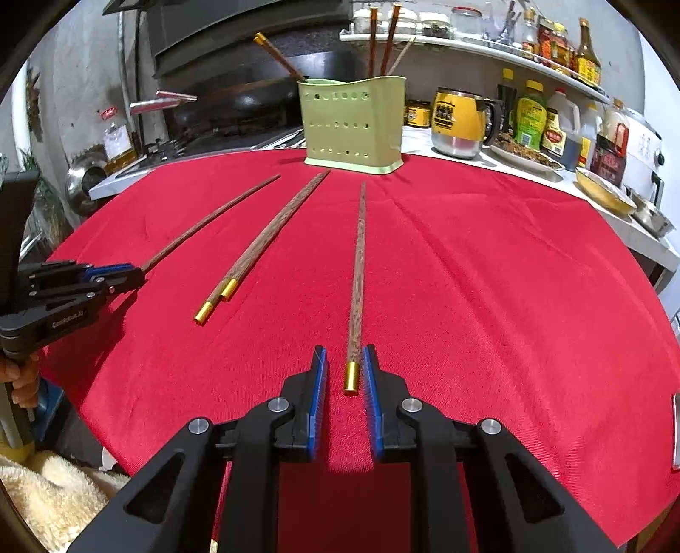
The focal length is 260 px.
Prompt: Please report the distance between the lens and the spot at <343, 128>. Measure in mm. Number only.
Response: 299

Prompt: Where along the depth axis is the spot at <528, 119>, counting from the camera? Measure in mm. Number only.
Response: 497

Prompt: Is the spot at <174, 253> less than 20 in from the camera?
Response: yes

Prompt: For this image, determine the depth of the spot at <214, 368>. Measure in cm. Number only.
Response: 13.1

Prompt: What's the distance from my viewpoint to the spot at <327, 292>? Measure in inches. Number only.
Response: 6.7

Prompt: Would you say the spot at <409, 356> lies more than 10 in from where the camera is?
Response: no

